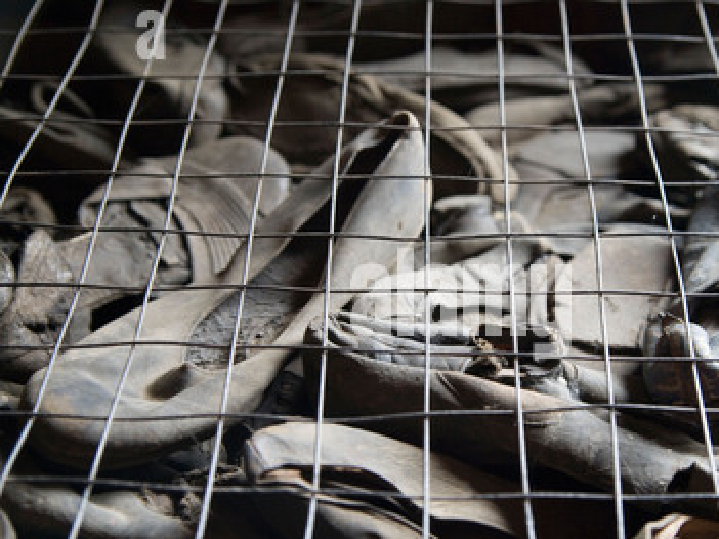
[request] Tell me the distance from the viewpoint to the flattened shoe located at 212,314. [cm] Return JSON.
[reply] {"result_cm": 71.4}
